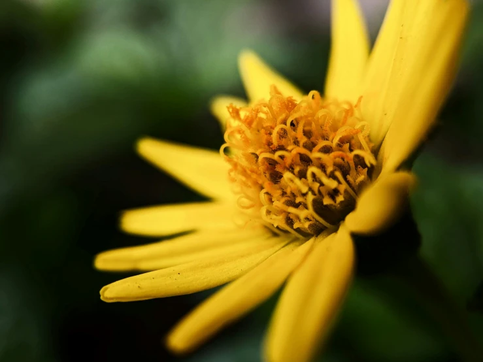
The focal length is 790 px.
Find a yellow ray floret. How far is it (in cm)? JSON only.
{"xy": [192, 274], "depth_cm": 6.6}
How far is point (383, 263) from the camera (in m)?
0.07
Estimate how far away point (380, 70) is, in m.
0.07
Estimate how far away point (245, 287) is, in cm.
6.2
